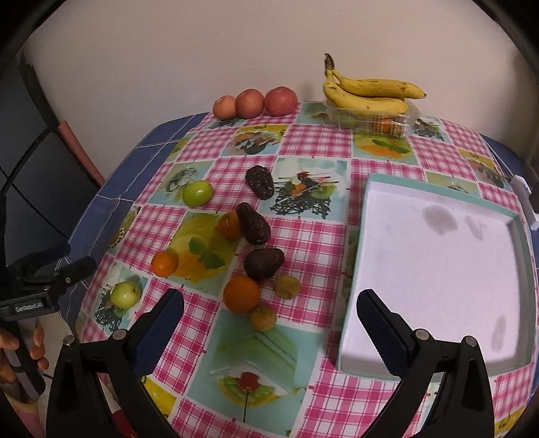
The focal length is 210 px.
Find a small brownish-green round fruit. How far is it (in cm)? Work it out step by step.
Position in the image: (287, 286)
Edges: (281, 298), (292, 276)
Apparent size = √((292 - 281)² + (298 - 276)²) = 25 px
Real size ≈ 2.4 cm
Depth = focal length × real size / apparent size = 210 × 2.4 / 25 = 20.2 cm
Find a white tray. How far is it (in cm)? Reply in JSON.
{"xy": [444, 256], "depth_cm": 17.7}
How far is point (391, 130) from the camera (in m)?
0.298
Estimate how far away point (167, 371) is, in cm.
17.5
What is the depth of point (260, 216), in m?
0.230
